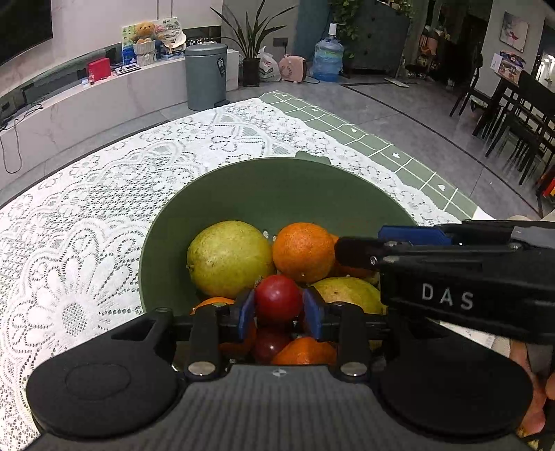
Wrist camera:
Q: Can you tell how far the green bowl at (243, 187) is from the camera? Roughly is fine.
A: 22 cm
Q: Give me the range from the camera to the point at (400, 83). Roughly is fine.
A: 262 cm
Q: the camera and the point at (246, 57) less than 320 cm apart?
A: yes
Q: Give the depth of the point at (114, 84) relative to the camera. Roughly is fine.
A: 108 cm
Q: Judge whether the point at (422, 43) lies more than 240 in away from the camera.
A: no
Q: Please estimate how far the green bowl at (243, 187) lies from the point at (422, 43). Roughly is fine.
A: 518 cm
